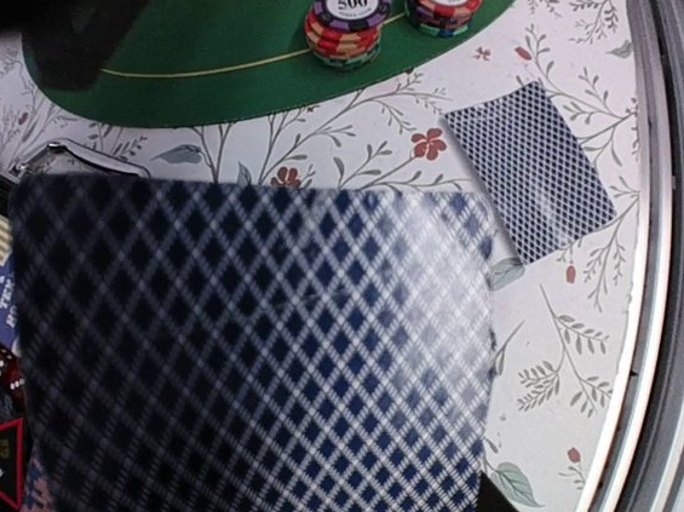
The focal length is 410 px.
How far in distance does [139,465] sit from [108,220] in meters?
0.027

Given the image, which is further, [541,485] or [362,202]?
[541,485]

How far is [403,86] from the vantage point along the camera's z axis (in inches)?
8.09

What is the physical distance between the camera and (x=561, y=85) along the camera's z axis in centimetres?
19.7

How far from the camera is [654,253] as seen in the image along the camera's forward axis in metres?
0.193

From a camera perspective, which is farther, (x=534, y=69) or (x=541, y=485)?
(x=534, y=69)

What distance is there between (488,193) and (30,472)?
261 mm

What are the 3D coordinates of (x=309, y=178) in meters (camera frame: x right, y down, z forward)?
(-0.016, -0.038, 0.199)

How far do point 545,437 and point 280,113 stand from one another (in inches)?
8.25

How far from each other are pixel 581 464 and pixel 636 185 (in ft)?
0.477

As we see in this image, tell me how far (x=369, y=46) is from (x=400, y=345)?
18.3cm

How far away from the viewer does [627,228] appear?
178mm

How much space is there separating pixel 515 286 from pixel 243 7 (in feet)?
0.753

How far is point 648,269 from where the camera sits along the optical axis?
0.193 m

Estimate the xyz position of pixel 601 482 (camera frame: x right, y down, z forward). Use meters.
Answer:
(0.144, 0.126, 0.175)

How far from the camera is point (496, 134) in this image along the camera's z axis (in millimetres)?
194

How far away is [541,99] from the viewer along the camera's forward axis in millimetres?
191

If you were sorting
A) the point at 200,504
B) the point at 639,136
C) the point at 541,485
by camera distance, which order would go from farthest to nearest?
the point at 639,136
the point at 541,485
the point at 200,504

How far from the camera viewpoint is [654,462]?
157 mm

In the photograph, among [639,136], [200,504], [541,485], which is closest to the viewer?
[200,504]

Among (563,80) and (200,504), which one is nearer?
(200,504)

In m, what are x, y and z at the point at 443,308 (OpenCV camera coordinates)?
(0.013, 0.007, 0.053)

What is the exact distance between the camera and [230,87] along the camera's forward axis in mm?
214
